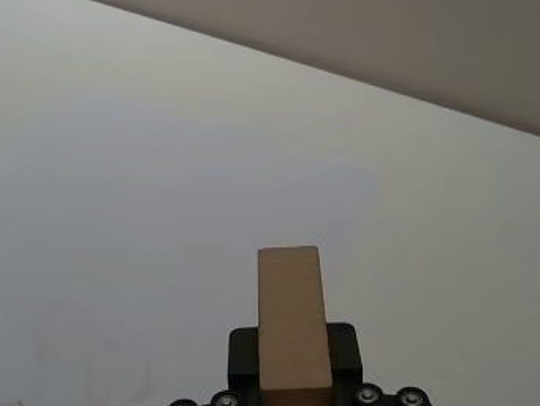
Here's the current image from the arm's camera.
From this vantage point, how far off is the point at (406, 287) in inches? 12.4 inches
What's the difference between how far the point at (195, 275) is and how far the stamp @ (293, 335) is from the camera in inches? 5.8 inches
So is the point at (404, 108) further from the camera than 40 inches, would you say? no
